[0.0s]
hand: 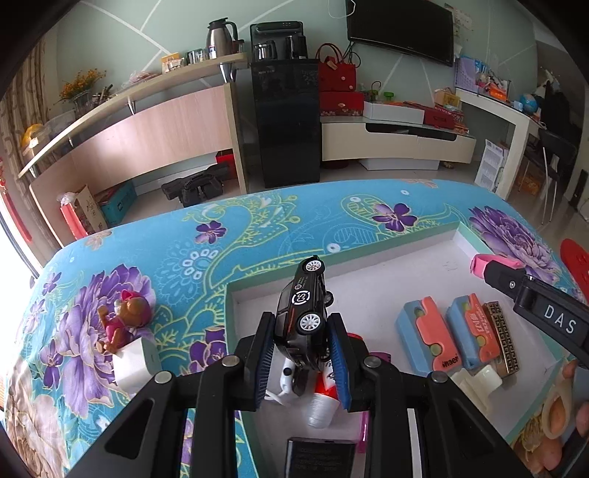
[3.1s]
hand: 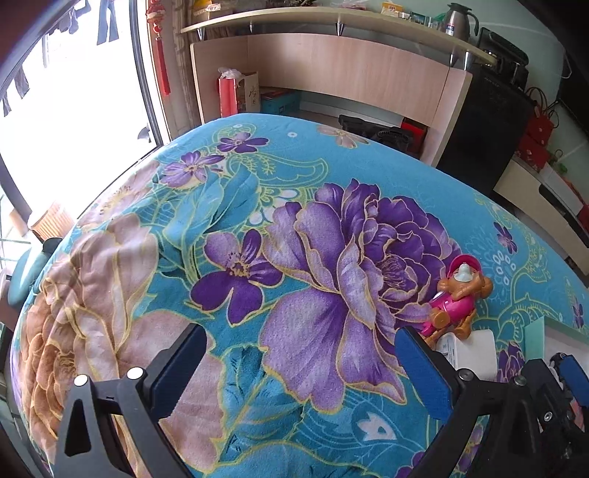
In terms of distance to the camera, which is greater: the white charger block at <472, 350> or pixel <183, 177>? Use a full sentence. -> Looking at the white charger block at <472, 350> and pixel <183, 177>, the one further back is pixel <183, 177>.
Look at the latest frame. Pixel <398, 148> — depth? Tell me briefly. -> The camera is separated from pixel <398, 148> by 86.9 centimetres.
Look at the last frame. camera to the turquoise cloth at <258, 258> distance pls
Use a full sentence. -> The estimated depth of the turquoise cloth at <258, 258> from the camera is 16.7 centimetres.
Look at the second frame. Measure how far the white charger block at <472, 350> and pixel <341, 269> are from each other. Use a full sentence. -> The straight-line distance between the white charger block at <472, 350> and pixel <341, 269> is 11.7 centimetres.
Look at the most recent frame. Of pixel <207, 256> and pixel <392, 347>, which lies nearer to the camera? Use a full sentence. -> Of pixel <207, 256> and pixel <392, 347>, the lower depth value goes to pixel <392, 347>.
